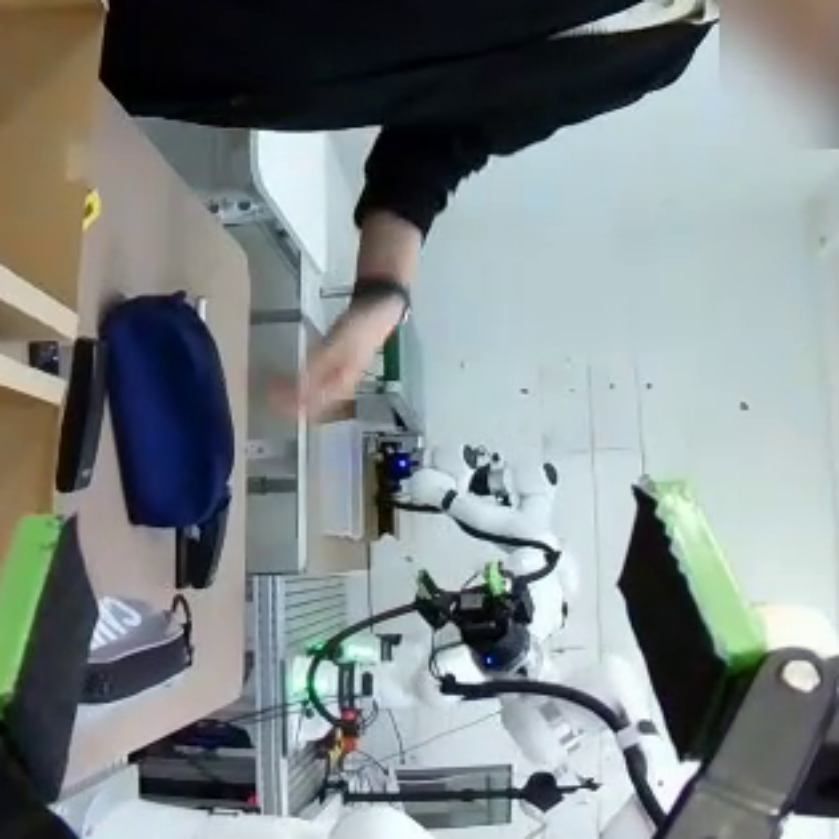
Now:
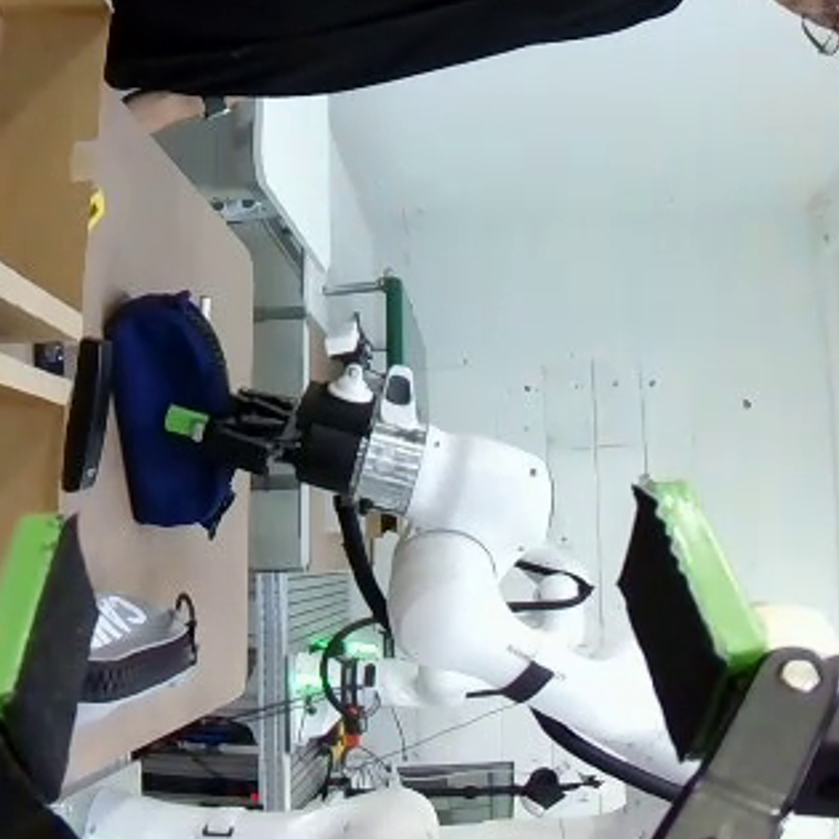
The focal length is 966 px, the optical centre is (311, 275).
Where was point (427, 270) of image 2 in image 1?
[426, 275]
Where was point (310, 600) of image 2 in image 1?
[308, 603]
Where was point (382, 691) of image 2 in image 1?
[379, 694]
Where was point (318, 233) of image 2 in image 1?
[314, 235]
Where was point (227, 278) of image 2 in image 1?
[223, 279]
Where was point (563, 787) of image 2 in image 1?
[561, 789]
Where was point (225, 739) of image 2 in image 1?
[222, 742]
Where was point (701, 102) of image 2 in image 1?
[698, 105]
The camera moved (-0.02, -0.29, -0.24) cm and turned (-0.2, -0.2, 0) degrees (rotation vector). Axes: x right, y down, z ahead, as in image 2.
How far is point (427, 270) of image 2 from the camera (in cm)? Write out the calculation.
Match in image 1: (426, 275)
Lens distortion: small
Without the rotation = (426, 275) rotated by (0.2, 0.2, 0) degrees = (429, 272)
Disparity in x = 429 - 427 = 2 px, too small to triangulate
Estimated depth ≈ 358.9 cm
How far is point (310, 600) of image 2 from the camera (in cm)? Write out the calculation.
Match in image 1: (308, 603)
Lens distortion: too large to triangulate
Estimated depth ≈ 221.4 cm
